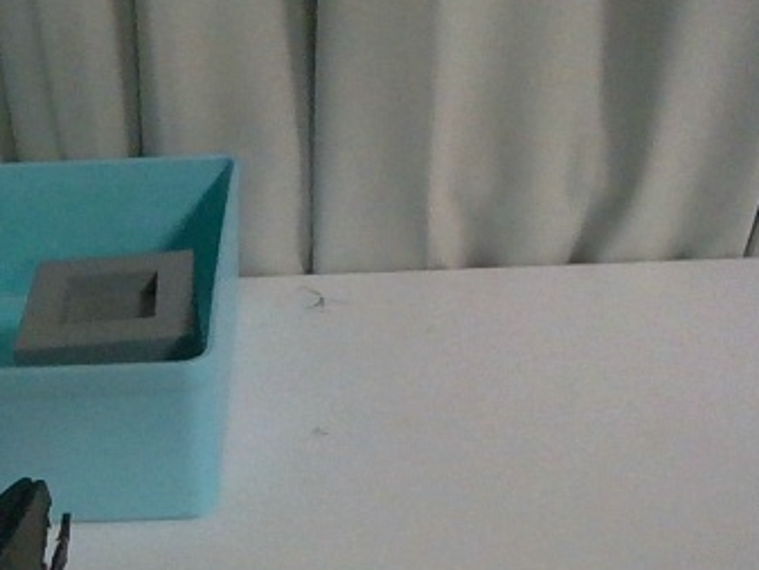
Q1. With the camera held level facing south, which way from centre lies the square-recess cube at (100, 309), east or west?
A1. east

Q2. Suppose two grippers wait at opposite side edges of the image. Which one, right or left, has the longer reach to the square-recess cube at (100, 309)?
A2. right

